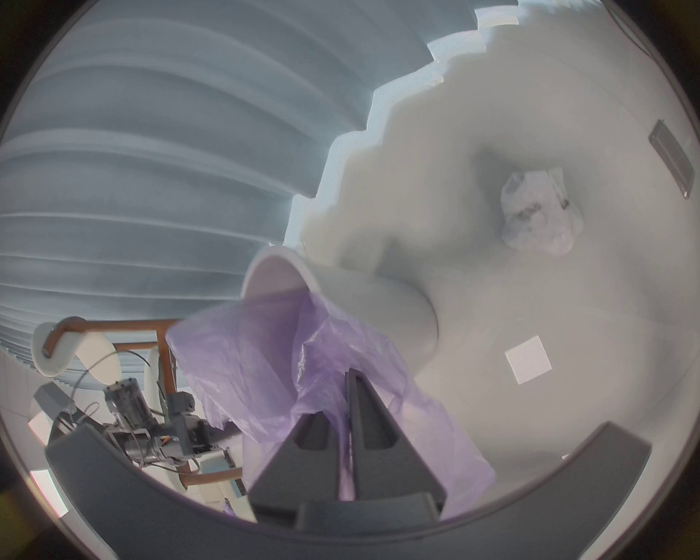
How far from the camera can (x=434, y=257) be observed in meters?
0.300

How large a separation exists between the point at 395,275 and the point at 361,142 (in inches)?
13.26

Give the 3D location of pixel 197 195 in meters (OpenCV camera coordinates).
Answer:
(-0.373, -0.206, 0.363)

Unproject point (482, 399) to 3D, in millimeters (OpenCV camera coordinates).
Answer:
(201, 179, 217)

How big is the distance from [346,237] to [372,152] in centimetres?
20.9

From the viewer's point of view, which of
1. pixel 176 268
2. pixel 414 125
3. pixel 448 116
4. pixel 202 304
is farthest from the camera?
pixel 202 304

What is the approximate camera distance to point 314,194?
469 mm

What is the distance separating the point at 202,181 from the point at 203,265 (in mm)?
266

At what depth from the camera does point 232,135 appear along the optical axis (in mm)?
290

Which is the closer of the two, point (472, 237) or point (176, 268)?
point (472, 237)

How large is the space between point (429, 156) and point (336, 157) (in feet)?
0.860

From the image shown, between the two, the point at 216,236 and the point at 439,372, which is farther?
the point at 216,236

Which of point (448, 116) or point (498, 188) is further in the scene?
point (448, 116)

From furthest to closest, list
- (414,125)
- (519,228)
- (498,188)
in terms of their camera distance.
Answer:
(414,125) → (498,188) → (519,228)

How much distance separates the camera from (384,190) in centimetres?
36.6

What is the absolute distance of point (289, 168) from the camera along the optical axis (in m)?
0.400

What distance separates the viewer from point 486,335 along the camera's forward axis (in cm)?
23.5

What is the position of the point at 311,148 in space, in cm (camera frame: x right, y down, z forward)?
(-9.2, -32.5, 40.8)

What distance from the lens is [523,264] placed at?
20.5cm

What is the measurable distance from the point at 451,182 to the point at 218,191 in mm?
523

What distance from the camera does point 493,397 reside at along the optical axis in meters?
0.207

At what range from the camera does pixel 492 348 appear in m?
0.226

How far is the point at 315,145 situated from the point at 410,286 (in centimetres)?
40.4
